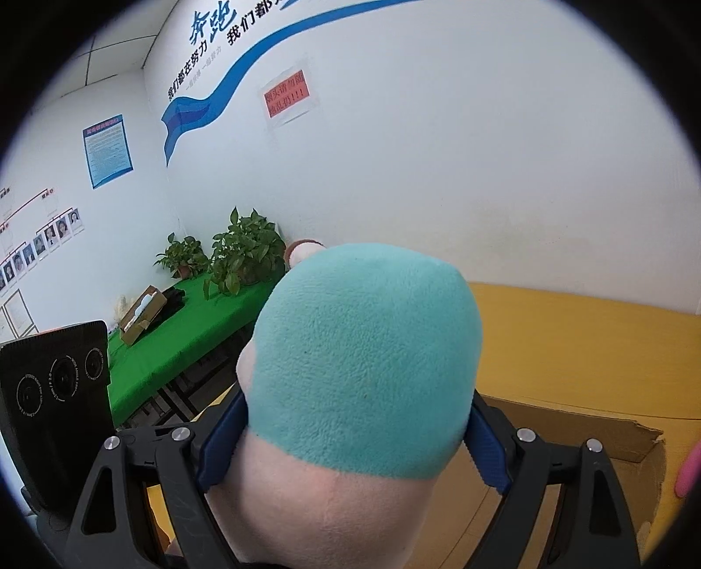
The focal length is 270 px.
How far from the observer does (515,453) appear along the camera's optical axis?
6.1 centimetres

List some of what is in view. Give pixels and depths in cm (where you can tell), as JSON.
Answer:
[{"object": "yellow table", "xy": [592, 350]}, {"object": "green-covered table", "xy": [175, 333], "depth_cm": 103.8}]

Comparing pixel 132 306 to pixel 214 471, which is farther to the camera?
pixel 132 306

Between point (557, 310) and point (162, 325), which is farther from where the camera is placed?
point (162, 325)

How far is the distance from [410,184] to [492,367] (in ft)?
1.808

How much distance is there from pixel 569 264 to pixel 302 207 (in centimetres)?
96.8

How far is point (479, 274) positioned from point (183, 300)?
156.4 centimetres

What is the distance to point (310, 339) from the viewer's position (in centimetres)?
7.6

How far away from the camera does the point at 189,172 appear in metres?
1.429

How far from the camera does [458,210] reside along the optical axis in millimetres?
689

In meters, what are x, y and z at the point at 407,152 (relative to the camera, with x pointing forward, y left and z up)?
(0.674, -0.158, 0.433)

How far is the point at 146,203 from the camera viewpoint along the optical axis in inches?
63.16

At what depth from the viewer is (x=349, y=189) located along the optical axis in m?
0.863

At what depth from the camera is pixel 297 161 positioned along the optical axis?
36.07 inches

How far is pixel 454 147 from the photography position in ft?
1.941

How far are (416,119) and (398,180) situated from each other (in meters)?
0.201

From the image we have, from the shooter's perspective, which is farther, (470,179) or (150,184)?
(150,184)

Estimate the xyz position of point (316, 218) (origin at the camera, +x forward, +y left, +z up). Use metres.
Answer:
(1.026, 0.142, 0.336)
